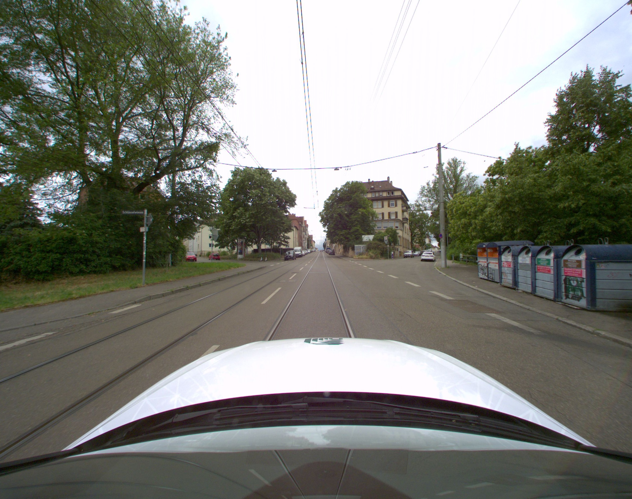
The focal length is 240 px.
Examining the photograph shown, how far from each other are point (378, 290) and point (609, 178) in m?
11.7

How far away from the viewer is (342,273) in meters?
16.0

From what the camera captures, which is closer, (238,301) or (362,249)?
(238,301)

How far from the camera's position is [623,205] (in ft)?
32.1

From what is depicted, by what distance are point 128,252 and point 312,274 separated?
1095 cm

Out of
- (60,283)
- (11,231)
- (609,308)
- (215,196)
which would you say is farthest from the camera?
(11,231)

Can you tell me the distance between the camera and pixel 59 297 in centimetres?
760

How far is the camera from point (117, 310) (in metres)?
6.63

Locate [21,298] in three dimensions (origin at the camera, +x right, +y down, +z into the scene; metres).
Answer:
(-10.06, 1.66, 7.96)

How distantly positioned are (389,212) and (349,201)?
60.0 ft

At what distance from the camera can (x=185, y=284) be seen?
10.5m

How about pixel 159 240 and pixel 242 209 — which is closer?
pixel 159 240

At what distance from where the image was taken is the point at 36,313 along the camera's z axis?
243 inches

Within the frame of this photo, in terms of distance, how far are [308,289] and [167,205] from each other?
37.0ft

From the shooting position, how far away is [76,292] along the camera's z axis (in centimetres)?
799

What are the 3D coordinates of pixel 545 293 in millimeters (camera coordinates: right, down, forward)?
(7134, 1432, 7498)

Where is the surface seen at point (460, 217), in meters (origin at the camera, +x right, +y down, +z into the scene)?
(12.35, -2.64, 20.87)

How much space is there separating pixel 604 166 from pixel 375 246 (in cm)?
3396

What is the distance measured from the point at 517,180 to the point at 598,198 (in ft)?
9.57

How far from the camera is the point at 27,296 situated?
27.0 feet

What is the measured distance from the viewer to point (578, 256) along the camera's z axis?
6.32 meters

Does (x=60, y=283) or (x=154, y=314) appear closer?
(x=154, y=314)

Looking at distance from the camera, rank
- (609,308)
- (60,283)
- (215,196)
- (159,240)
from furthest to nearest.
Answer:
(215,196)
(159,240)
(60,283)
(609,308)
